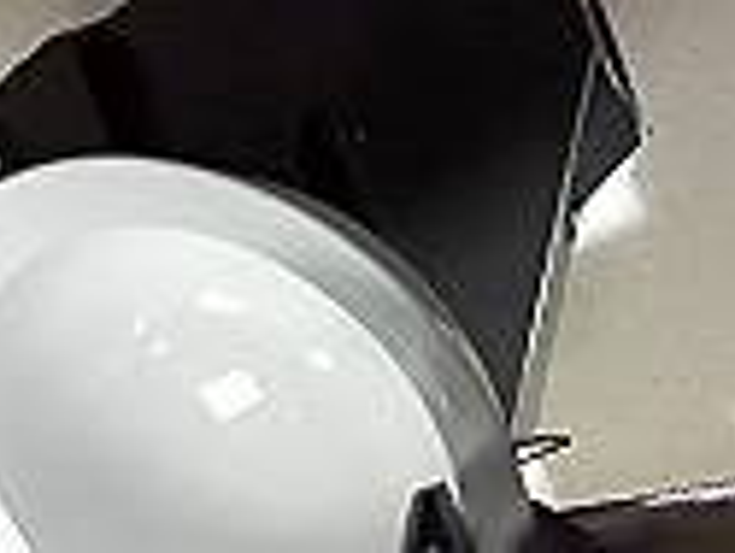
Query: which is deeper the point at column 108, row 185 or the point at column 567, row 91
Result: point at column 567, row 91
Query: need distance the point at column 267, row 414 to the point at column 108, row 185
In centimeters, please.
Result: 8.3
Query: Distance from camera to the point at column 185, row 79: does it exceed 41 cm? Return a boolean.
Result: True
Query: In terms of depth, which comes first from the camera: the point at column 267, row 414 or the point at column 138, row 167?
Result: point at column 138, row 167
Query: I'm trying to figure out if the point at column 502, row 120 or the point at column 196, row 226 is closer to the camera. Which?
Result: point at column 196, row 226
Query: How far apart are the point at column 185, row 79 and the point at column 138, row 167 in real space, point to point? In centimeters, please.
Result: 42.5
Query: how far is the point at column 502, row 120 from the point at column 567, row 91 in real life
In centimeters, please.
Result: 4.6
